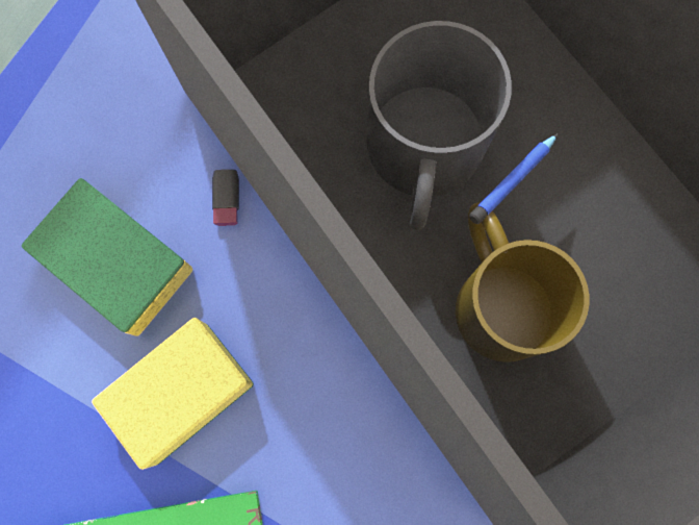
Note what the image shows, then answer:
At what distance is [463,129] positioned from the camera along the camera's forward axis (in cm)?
52.9

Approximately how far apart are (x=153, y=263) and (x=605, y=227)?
1.040 feet

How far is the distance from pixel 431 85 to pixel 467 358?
7.85 inches

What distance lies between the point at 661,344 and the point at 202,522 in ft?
1.089

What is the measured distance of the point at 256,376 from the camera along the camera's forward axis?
50.2 cm

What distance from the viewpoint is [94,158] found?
1.753 ft

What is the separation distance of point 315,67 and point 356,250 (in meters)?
0.289

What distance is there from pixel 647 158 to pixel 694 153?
0.040 m

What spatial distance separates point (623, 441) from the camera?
0.426 meters

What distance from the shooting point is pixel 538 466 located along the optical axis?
0.486 metres

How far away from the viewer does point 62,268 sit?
0.484 meters

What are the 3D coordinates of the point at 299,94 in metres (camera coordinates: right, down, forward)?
(-0.038, -0.126, 0.540)

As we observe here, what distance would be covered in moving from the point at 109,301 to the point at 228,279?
84 mm

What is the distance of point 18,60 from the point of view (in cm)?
55.1

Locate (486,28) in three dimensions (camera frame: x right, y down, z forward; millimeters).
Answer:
(103, -176, 549)

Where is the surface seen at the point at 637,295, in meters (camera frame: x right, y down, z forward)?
(0.199, 0.023, 0.508)

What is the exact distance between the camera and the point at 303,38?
549 mm

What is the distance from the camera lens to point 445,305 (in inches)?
19.99
